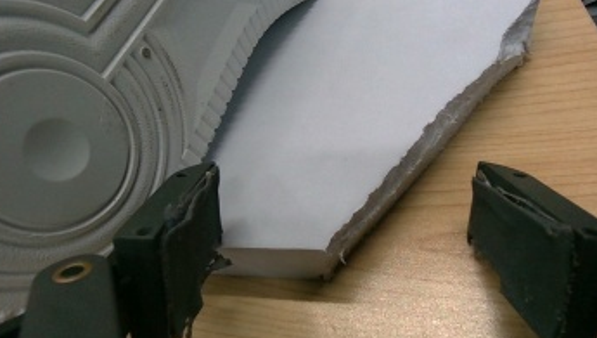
1. Check if the grooved sneaker sole seen at (x=51, y=132) is closer to camera than the light wooden tabletop seen at (x=507, y=132). (yes/no)
Yes
2. What's the distance from my viewpoint to the point at (x=199, y=335)? (Unit: cm)
11.5 centimeters
3. Find the depth of the point at (x=407, y=47). (Unit: cm)
13.8 centimeters
